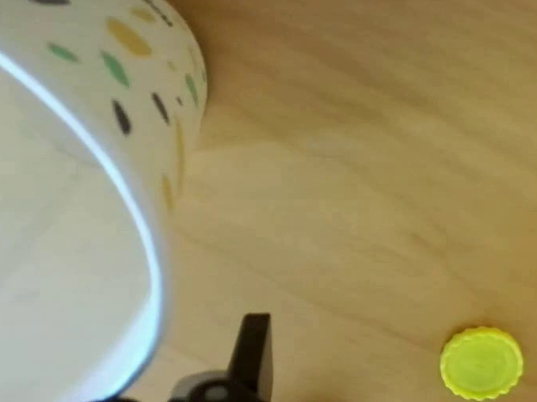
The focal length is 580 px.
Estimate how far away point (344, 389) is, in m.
0.24
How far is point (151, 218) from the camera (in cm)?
10.0
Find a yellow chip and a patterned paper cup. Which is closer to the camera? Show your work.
Yellow chip: pixel (481, 363), depth ≈ 22.6 cm
Patterned paper cup: pixel (176, 106), depth ≈ 13.8 cm
Compare the depths: 13.8 < 22.6
Closer to the camera: patterned paper cup
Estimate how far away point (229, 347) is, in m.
0.24
